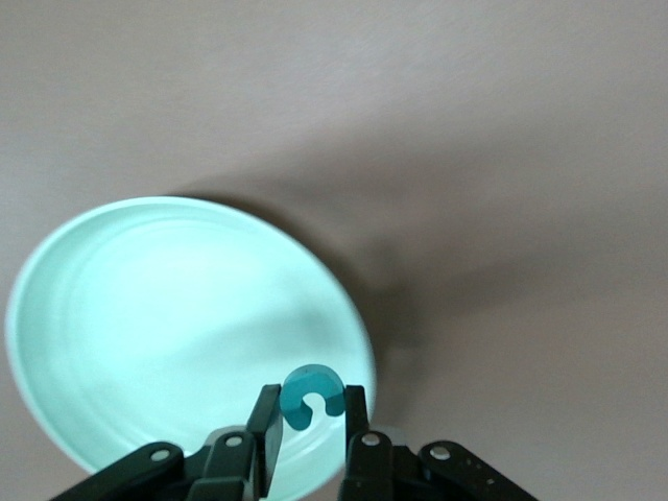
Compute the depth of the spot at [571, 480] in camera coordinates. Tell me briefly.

Depth: 9.8 inches.

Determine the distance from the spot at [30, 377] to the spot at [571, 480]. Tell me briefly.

Best guess: 12.9 inches.

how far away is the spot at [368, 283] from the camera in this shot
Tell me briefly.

8.6 inches.

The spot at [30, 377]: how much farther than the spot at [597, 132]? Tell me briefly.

Around 1.6 inches deeper.

